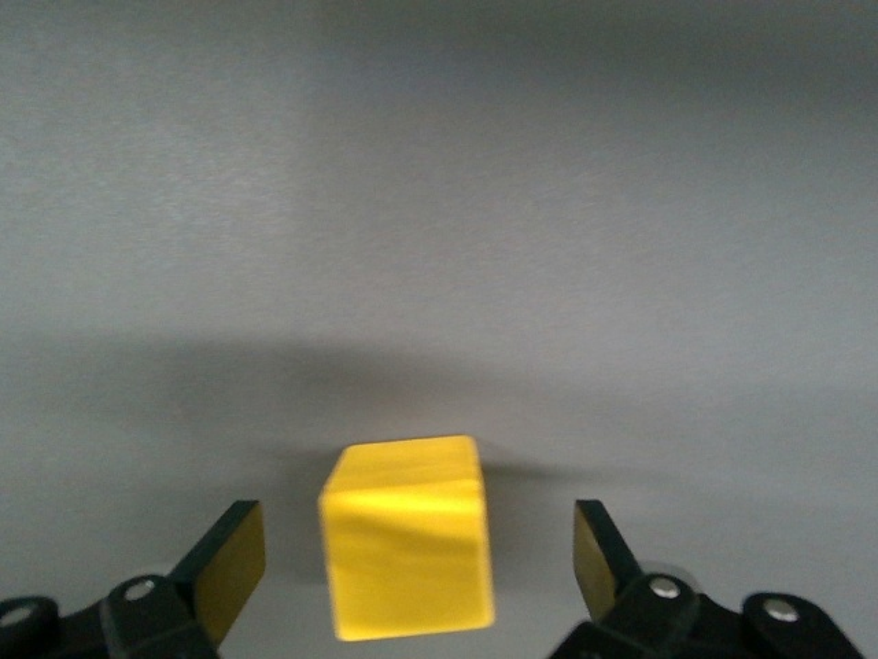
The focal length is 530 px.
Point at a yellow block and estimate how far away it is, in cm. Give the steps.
Location: (404, 521)
Edges: (325, 546), (486, 529)
Span in pixels = sqrt((486 - 325)^2 + (546 - 529)^2) = 162 px
Actual span: about 4.8 cm
Distance = focal length * actual span / span in pixels = 530 * 4.8 / 162 = 15.7 cm
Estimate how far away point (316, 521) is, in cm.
21.2
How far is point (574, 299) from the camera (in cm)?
20.6
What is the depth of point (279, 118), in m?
0.196
